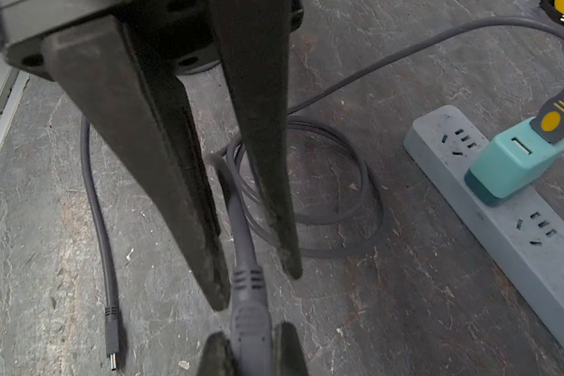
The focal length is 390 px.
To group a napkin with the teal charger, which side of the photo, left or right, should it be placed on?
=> Right
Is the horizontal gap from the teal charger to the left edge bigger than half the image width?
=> Yes
